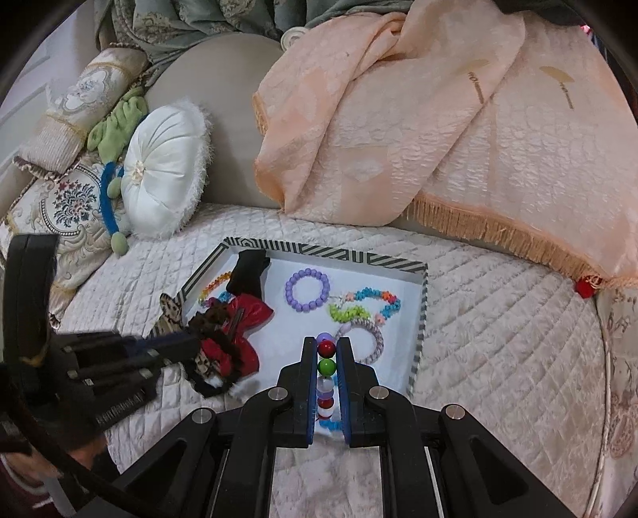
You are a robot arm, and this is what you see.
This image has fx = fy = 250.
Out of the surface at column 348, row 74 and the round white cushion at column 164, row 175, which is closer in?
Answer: The surface at column 348, row 74.
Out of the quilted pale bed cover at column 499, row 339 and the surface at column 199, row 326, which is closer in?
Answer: The quilted pale bed cover at column 499, row 339.
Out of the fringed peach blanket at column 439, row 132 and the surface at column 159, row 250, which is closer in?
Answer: The fringed peach blanket at column 439, row 132.
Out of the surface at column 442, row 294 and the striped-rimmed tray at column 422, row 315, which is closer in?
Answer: The striped-rimmed tray at column 422, row 315.
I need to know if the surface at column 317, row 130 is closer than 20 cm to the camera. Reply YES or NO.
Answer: NO.
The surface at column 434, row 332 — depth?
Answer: 26.6 cm.
